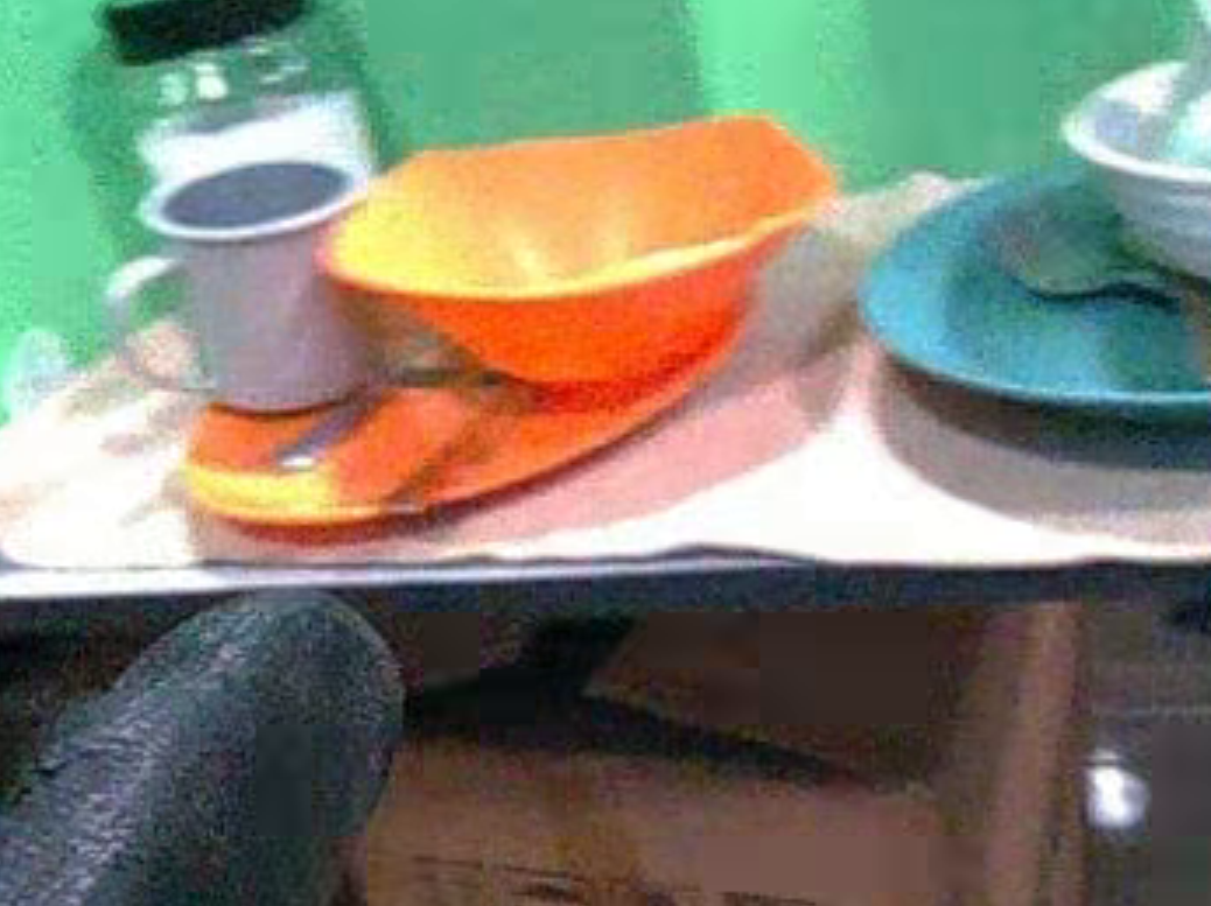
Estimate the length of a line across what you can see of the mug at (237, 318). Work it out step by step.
Real span ≈ 9.6 cm
Edges: (224, 168), (245, 408)
Span in pixels = √((245 − 224)² + (408 − 168)²) = 241 px
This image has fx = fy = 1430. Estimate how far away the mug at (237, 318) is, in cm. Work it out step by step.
Depth = focal length × real span ÷ span in pixels = 1430 × 9.6 ÷ 241 = 57.0 cm
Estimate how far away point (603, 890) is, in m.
0.670
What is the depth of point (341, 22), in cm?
67.8
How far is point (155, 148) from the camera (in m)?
0.641
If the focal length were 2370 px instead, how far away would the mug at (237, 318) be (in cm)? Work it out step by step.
Depth = focal length × real span ÷ span in pixels = 2370 × 9.6 ÷ 241 = 94.4 cm
